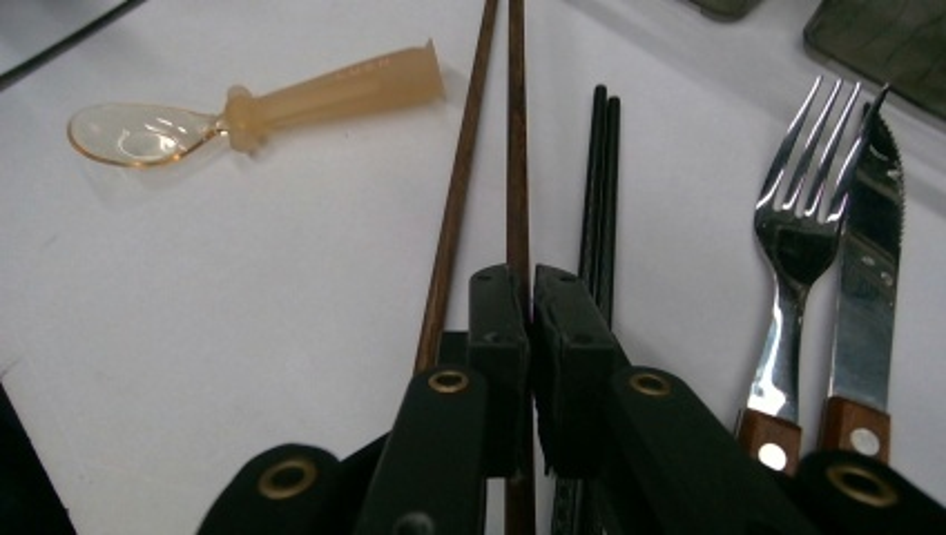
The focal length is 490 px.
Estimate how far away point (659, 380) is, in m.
0.068
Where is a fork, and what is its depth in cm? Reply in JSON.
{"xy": [797, 228], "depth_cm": 14.5}
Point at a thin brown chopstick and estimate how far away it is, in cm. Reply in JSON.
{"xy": [438, 295], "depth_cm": 14.6}
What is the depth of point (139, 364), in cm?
14.5
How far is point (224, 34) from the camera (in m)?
0.206
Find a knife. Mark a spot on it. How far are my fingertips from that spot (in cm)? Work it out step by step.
Where the fingertips would meet: at (510, 296), depth ≈ 11.2 cm
Knife: at (855, 417), depth ≈ 11.6 cm
Ahead = object depth − fingertip depth = 11.6 − 11.2 = 0.4 cm
Right of the fingertips ≈ 8.4 cm
Down from the fingertips ≈ 3.0 cm
Straight-line distance = √(ahead² + right² + down²) = √(0.4² + 8.4² + 3.0²) = 8.9 cm
